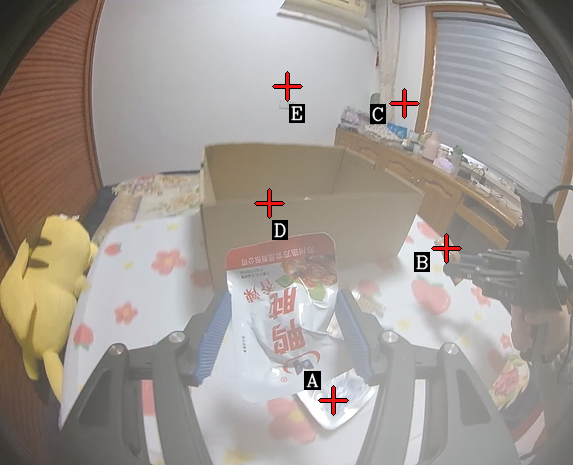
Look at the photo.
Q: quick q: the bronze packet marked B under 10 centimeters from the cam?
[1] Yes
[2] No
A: [2]
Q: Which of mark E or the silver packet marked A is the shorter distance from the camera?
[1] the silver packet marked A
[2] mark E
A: [1]
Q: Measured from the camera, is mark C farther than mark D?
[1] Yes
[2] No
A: [1]
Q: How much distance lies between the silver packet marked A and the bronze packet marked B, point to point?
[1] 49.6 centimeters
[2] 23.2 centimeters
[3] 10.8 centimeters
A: [2]
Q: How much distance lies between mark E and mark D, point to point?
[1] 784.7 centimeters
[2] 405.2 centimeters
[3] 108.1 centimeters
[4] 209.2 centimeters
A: [4]
